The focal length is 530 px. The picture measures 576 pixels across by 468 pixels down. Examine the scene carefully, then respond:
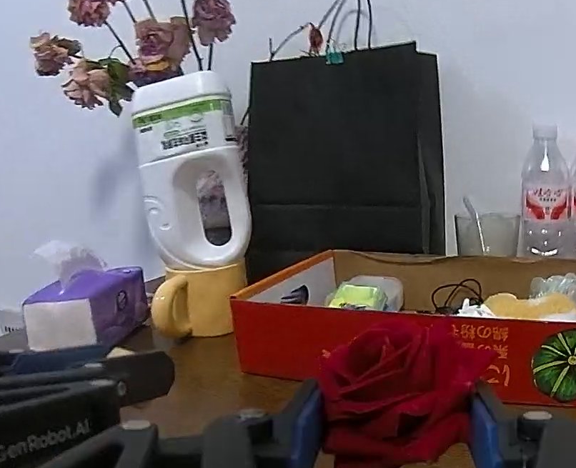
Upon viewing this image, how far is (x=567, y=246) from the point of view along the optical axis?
1.958 feet

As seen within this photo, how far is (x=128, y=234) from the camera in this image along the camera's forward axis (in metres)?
1.037

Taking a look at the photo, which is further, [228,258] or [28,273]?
[28,273]

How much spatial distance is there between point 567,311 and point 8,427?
430mm

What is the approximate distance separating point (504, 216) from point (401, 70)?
0.801 ft

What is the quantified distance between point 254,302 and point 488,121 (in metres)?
0.425

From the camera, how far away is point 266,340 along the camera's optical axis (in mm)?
456

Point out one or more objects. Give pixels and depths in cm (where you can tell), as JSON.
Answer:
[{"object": "yellow mug", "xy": [198, 301], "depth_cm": 58.0}, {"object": "black paper bag", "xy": [343, 150], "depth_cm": 66.8}, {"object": "green packet", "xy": [362, 297]}, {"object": "black cable", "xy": [450, 291]}]

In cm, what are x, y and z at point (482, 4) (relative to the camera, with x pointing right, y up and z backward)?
(25.2, 32.0, -64.6)

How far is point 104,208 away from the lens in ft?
3.481

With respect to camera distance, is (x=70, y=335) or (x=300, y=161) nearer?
(x=70, y=335)

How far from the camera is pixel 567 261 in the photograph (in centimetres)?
52.9

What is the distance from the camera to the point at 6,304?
1354 mm

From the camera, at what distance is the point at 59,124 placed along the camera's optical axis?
3.618 ft

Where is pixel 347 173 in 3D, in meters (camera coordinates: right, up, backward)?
(0.074, 0.076, -0.668)

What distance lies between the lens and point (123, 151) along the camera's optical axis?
1.008 meters

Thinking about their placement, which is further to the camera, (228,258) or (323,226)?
(323,226)

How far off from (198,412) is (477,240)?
44.6 cm
